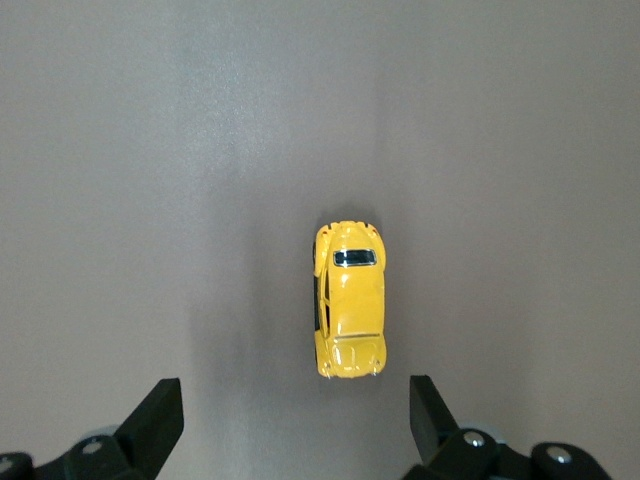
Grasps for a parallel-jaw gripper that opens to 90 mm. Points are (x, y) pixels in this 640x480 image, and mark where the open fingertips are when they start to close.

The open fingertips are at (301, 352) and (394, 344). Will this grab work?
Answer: Yes

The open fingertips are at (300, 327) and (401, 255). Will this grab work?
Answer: Yes

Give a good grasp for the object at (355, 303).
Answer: [[301, 300], [392, 294]]

